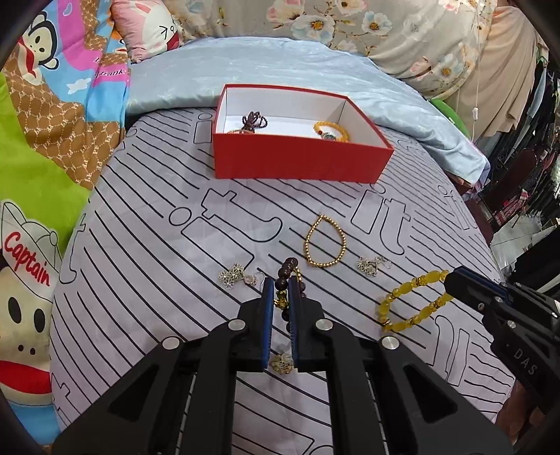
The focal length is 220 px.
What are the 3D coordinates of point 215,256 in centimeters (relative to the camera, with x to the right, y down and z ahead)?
(-6.1, 2.8, 19.7)

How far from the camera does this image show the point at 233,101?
0.33 metres

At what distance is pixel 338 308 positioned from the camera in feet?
0.61

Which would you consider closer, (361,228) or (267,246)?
(267,246)

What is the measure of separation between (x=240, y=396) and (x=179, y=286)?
0.358 ft

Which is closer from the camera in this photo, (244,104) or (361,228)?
(361,228)

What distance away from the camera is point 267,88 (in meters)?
0.32

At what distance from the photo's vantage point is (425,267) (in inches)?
8.86

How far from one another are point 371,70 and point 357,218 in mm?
1027

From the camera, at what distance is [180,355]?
0.06 metres

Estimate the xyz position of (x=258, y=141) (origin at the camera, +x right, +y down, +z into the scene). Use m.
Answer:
(-0.023, -0.091, 0.216)

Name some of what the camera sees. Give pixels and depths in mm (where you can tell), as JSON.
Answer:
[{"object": "dark bead bracelet", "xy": [289, 265]}, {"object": "striped cloth", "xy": [139, 245], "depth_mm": 186}]

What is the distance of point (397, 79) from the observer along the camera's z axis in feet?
2.99

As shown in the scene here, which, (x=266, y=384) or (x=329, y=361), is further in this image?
(x=266, y=384)

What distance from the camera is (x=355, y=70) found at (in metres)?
0.71

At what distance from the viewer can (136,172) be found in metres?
0.24

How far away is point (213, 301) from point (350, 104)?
0.38 meters

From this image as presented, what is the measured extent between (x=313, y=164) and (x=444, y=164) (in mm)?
510
